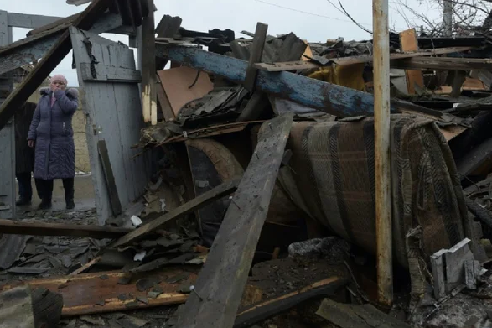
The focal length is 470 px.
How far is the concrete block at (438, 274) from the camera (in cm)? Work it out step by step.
Edge pixels: (438, 250), (437, 299)
True size ≈ 24.9 cm
Apparent size = √((438 - 437)² + (299 - 250)²) = 49 px
Distance from the camera = focal length · true size / apparent size = 470 · 24.9 / 49 = 238.8 cm
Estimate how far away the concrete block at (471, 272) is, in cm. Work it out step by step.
Edge pixels: (472, 258), (472, 289)
True size ≈ 16.2 cm
Apparent size = 289 - 258 = 31 px
Distance from the camera = focal length · true size / apparent size = 470 · 16.2 / 31 = 245.6 cm
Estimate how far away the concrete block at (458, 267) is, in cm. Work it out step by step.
Edge pixels: (463, 239), (465, 283)
True size ≈ 22.7 cm
Apparent size = √((465 - 463)² + (283 - 239)²) = 44 px
Distance from the camera = focal length · true size / apparent size = 470 · 22.7 / 44 = 242.5 cm
